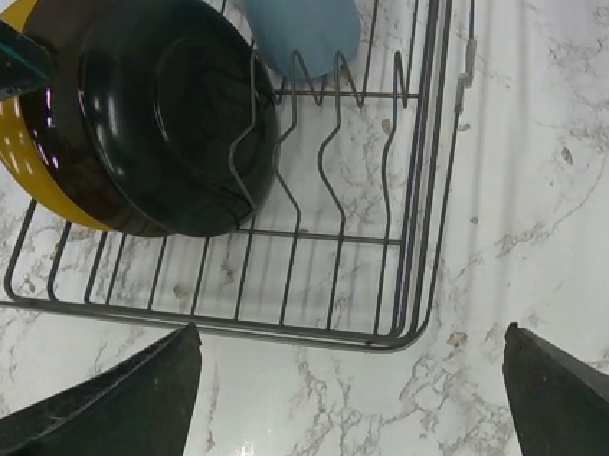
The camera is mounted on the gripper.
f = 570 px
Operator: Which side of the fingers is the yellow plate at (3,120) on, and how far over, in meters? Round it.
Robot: left by 0.18 meters
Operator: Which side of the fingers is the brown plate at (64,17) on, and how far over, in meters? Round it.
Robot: left by 0.15 meters
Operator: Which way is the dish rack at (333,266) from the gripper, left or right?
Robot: left
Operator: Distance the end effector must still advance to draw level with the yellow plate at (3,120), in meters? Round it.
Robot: roughly 0.17 meters
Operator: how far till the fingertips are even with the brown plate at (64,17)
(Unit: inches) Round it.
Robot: roughly 8 inches
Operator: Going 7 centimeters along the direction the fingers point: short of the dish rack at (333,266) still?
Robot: yes
